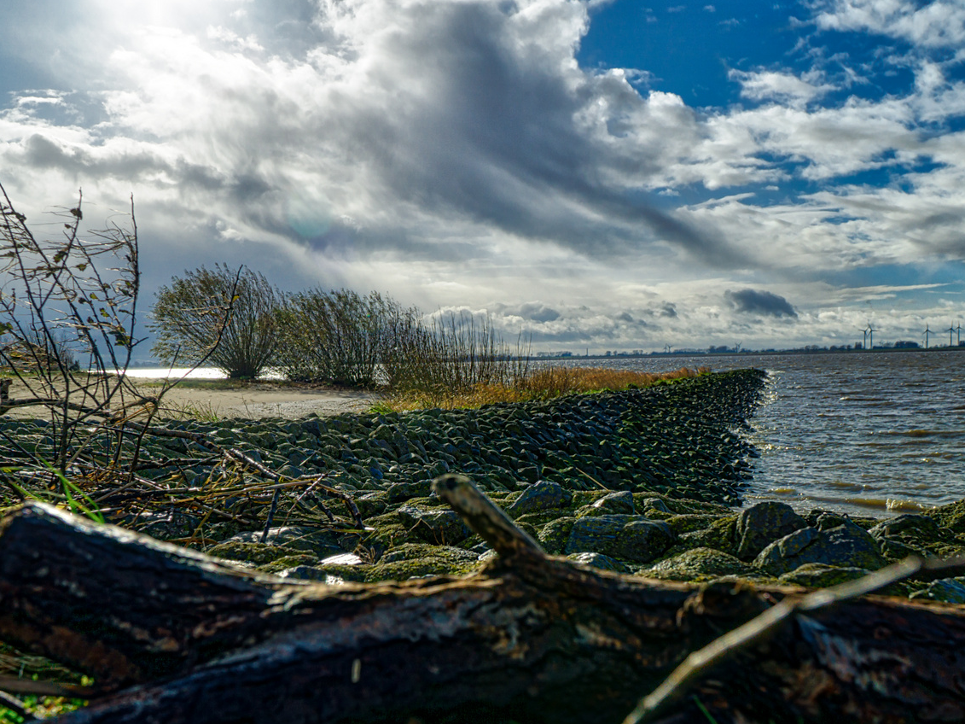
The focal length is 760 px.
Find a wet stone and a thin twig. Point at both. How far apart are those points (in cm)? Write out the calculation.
Wet stone: at (823, 548), depth ~ 163.6 cm
Thin twig: at (708, 662), depth ~ 71.7 cm
Gap across the image ~ 56.0 cm
Depth gap = 163.6 - 71.7 = 91.9 cm
Straight-line distance = sqrt(gap across the image**2 + depth gap**2) = sqrt(56.0**2 + 91.9**2) = 107.6 cm
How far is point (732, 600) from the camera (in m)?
0.84
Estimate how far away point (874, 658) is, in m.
0.84
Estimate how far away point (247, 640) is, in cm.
84.6
